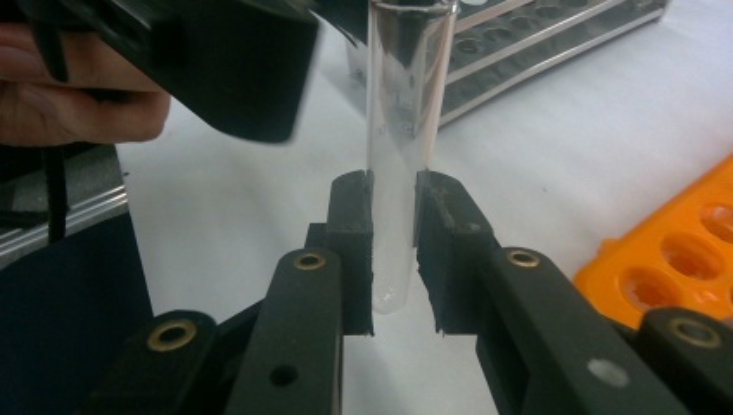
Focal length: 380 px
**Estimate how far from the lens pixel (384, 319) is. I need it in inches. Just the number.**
6.8

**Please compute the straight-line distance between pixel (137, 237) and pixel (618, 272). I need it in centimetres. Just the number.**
23.5

